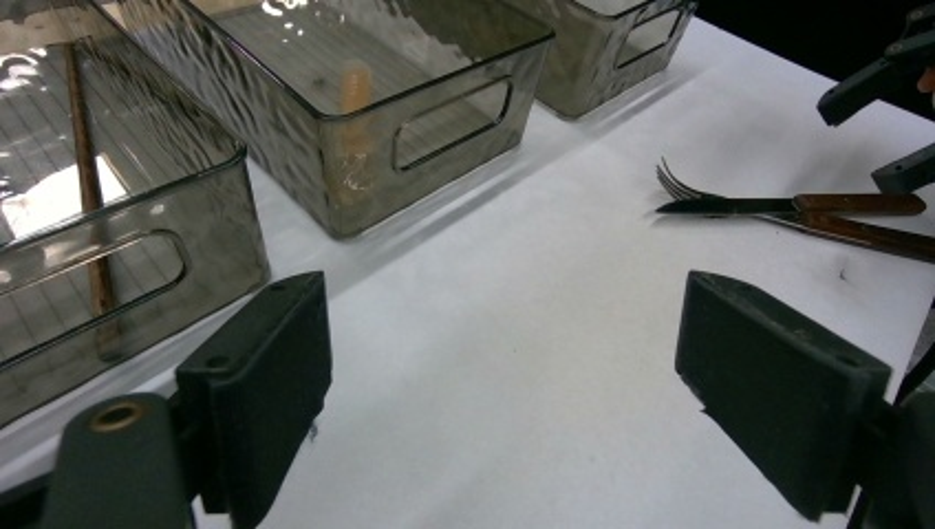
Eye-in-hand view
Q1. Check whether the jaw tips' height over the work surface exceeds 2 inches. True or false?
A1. True.

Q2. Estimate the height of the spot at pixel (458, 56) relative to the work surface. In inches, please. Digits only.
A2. 1.2

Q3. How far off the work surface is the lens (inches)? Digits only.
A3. 7.6

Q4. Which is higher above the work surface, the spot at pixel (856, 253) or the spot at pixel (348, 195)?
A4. spot at pixel (348, 195)

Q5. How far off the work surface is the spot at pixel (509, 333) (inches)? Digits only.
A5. 0.0

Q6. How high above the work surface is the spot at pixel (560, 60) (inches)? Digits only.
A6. 1.5

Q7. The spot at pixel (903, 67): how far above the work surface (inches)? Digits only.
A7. 3.3

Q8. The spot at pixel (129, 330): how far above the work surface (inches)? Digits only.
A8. 0.8

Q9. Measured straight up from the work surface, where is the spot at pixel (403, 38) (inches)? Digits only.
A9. 0.6

